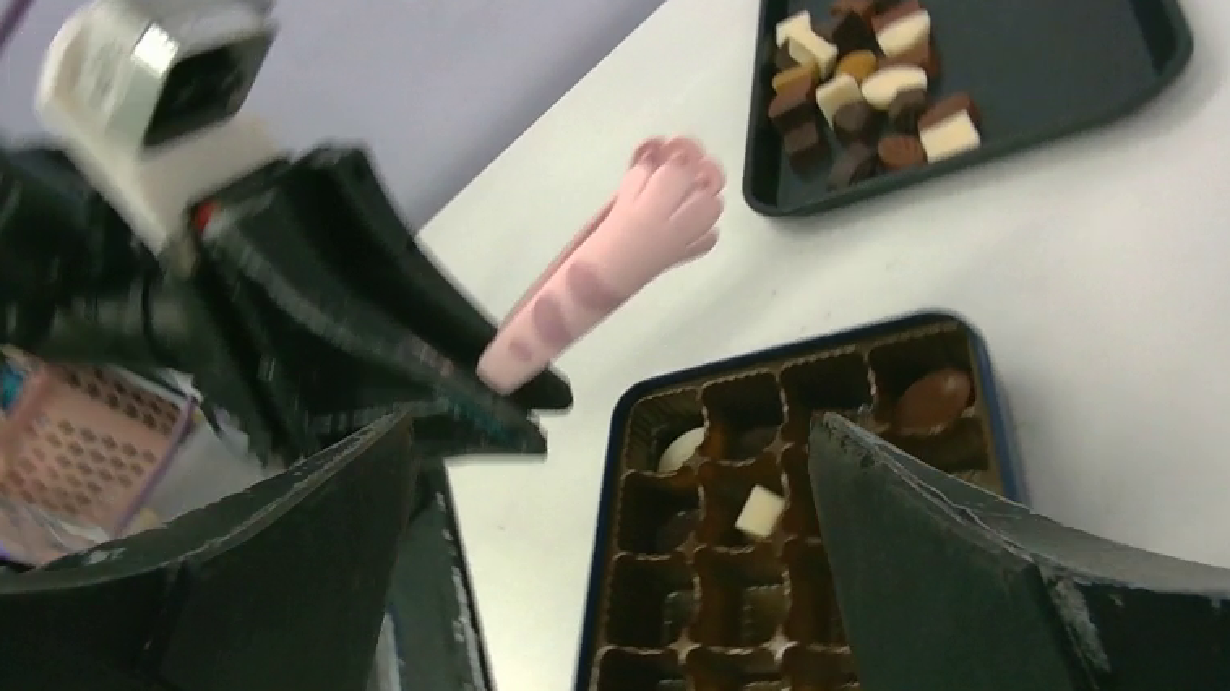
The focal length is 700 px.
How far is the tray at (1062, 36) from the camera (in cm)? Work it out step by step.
True span ≈ 25.4 cm
Opposite edges: (753, 86), (1164, 86)
Span in the image = 1164 - 753 = 411 px
Depth = focal length * true span / span in the image = 700 * 25.4 / 411 = 43.3 cm
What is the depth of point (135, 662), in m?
0.06
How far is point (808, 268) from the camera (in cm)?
42.9
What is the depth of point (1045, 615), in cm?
6.7
